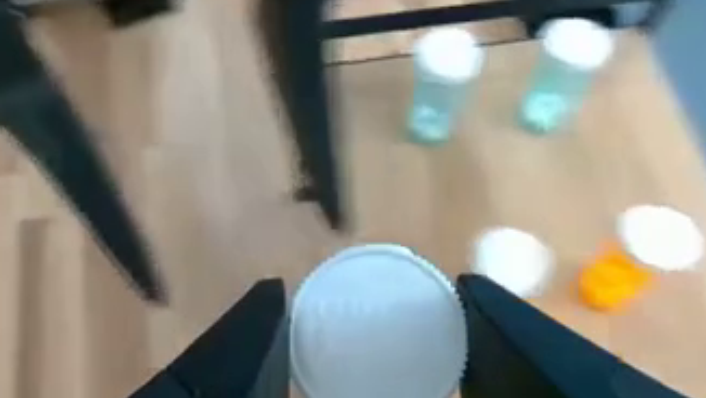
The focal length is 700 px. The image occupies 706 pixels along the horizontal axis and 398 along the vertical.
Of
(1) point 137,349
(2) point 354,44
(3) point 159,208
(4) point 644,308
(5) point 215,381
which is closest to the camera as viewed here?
(5) point 215,381

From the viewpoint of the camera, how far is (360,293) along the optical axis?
9.9 centimetres

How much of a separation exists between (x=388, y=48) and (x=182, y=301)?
0.217 m

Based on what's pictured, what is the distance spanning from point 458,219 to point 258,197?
20.1 cm

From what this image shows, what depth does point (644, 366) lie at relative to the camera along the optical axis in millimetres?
320

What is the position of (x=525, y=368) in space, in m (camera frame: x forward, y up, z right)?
(0.077, -0.018, 0.018)

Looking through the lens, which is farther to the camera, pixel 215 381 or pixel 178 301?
pixel 178 301

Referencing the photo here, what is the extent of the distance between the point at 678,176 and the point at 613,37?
0.090 m

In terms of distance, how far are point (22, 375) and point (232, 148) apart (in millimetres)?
212

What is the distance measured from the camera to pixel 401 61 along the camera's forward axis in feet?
1.263

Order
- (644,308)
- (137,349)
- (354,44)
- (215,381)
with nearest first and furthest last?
(215,381) < (644,308) < (354,44) < (137,349)

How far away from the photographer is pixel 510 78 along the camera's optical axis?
38.4cm

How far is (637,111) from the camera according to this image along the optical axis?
0.385 meters

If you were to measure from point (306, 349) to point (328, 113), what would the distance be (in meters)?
0.091

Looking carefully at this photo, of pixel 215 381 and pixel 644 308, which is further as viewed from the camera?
pixel 644 308

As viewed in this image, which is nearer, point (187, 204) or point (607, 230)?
point (607, 230)

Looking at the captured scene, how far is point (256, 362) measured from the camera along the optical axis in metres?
0.076

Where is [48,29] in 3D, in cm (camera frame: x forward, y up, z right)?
(56.1, 14.1, -25.2)

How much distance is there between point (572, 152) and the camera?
0.369 metres

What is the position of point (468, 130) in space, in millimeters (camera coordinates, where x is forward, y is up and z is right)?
(367, 35, 59)

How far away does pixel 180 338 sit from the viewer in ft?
1.495

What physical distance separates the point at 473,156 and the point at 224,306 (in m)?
0.204

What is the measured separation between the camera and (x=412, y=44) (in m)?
0.395
